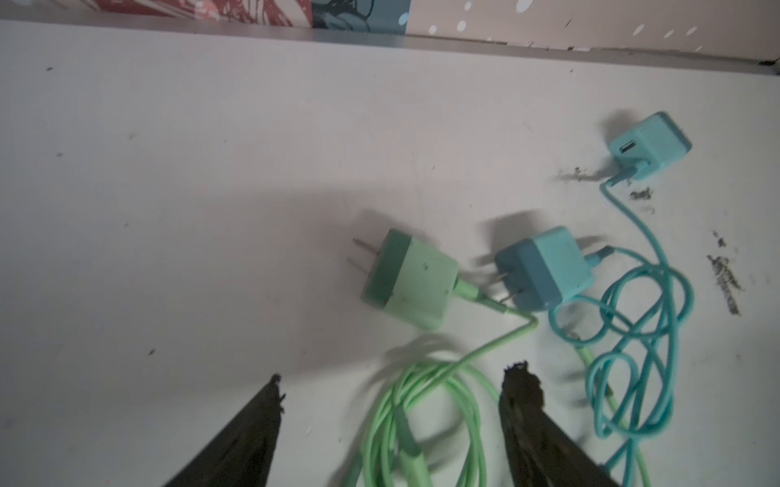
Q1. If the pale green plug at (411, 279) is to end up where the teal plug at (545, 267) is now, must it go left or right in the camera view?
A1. right

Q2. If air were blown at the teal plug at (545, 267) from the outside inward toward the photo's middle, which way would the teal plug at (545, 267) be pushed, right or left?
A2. left

